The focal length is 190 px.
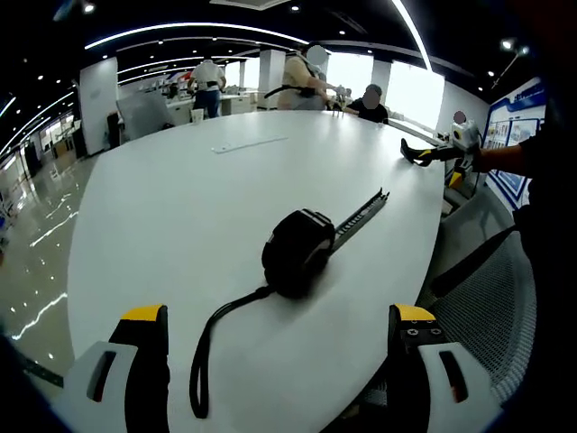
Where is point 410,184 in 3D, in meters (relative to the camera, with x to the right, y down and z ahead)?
(0.400, -0.117, 0.504)

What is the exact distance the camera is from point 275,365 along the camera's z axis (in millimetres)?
148

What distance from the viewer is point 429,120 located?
3.124 meters

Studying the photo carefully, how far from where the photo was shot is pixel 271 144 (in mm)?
613

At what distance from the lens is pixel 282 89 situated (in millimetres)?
1422

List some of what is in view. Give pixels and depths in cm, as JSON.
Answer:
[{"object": "tape measure", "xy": [297, 253], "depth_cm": 17.0}, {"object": "blade", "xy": [359, 214], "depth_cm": 33.5}, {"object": "strap", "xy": [206, 345], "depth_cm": 15.2}]

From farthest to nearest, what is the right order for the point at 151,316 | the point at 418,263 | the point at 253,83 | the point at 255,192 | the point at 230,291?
the point at 253,83
the point at 255,192
the point at 418,263
the point at 230,291
the point at 151,316

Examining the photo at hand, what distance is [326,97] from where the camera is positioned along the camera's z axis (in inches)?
57.67

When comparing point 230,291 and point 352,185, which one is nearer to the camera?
point 230,291

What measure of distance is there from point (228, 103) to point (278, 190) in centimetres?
316.7

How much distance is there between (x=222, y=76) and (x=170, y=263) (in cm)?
291.7

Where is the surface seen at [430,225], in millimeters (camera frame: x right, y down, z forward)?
(337, 9, 348)

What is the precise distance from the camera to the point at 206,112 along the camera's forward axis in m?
2.281

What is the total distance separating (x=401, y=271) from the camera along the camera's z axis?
0.822 feet

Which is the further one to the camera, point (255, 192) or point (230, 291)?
point (255, 192)

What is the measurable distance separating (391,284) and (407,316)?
169mm

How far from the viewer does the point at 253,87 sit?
4.962 meters

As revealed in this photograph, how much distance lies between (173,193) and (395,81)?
5.365 metres
